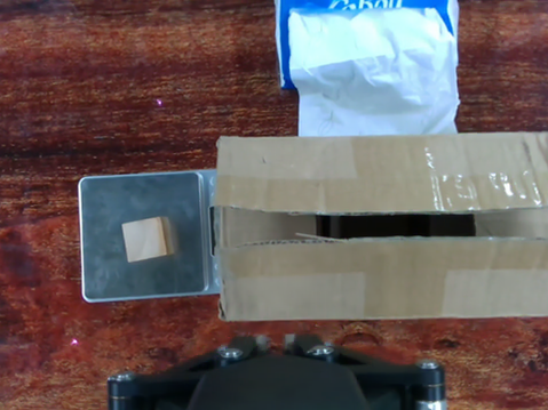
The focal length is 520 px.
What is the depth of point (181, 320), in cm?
44.8
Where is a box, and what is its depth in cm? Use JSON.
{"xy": [386, 226], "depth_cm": 30.2}
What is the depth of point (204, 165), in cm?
45.9
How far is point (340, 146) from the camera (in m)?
0.315
